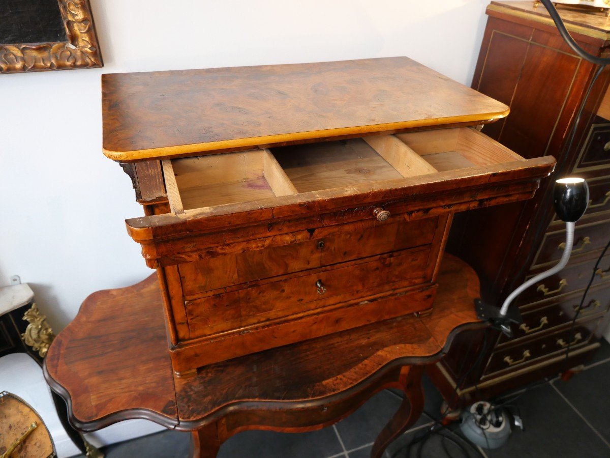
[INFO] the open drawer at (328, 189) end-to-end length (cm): 64.7
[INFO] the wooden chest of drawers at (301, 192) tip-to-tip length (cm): 68.1
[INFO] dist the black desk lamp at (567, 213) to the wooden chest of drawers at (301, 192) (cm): 44.5
